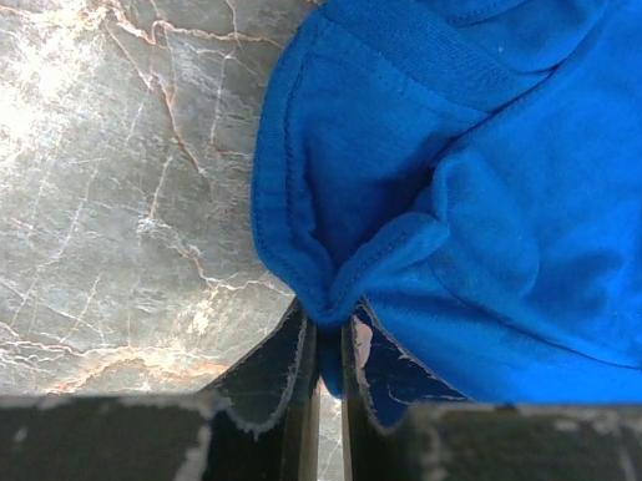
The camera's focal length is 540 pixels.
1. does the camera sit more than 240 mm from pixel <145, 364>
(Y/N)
N
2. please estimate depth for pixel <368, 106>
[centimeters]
Approx. 15.0 cm
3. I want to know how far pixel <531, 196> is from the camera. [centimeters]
Approx. 17.3 cm
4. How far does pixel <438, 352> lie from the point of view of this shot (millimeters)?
Approx. 181 mm
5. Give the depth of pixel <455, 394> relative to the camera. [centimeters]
Approx. 7.9 cm
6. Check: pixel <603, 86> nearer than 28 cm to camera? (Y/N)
Y
